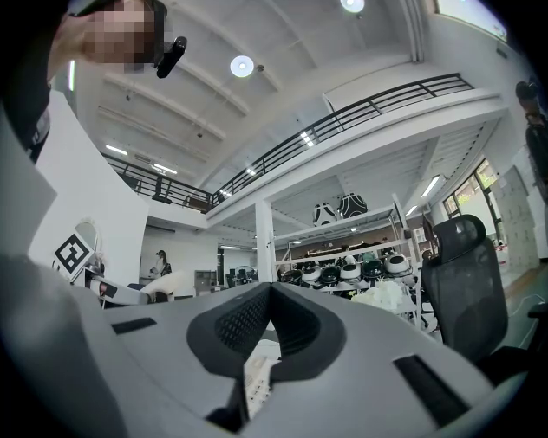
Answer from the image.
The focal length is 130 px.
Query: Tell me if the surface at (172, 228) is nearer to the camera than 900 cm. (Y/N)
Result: Y
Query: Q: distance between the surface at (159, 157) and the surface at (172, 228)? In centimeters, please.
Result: About 436.4 cm
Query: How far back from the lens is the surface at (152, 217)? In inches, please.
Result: About 113.9 in
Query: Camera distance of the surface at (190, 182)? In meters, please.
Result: About 6.882 m
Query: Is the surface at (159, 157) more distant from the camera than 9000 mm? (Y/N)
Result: N
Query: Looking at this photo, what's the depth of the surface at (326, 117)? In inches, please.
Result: About 83.4 in
